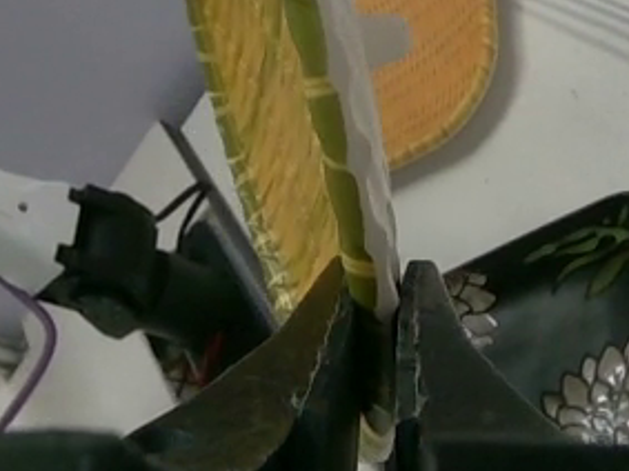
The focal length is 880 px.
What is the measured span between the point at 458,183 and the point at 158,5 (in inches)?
17.65

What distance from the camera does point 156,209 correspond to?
2.842 ft

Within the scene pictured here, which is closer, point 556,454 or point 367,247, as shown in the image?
point 556,454

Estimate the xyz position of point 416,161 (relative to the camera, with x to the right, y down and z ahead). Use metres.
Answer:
(0.072, -0.052, 0.605)

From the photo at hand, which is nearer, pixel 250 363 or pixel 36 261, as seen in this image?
pixel 250 363

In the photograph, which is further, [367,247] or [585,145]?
[585,145]

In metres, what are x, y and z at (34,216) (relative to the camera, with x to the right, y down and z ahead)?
(-0.182, -0.014, 0.599)

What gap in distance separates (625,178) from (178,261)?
0.353 metres

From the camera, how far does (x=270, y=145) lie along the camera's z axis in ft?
0.796

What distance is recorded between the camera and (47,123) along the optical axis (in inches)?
35.62

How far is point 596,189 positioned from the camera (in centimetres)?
47.7

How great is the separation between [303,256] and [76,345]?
2.357ft

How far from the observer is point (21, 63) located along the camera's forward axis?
2.840 ft

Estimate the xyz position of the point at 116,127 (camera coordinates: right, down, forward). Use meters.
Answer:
(-0.203, -0.113, 0.931)

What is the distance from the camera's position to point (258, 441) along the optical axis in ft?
0.255

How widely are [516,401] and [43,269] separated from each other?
0.551m

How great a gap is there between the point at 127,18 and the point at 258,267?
1.065ft

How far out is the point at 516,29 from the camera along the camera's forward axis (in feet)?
1.882

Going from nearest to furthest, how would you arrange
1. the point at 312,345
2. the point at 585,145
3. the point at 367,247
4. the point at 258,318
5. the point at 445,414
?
the point at 445,414
the point at 312,345
the point at 367,247
the point at 585,145
the point at 258,318

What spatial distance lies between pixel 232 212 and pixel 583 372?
1.341 feet

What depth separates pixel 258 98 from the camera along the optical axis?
24.4 cm

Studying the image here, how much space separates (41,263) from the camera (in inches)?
23.60

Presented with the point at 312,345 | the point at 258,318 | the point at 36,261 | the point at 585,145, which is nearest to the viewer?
the point at 312,345
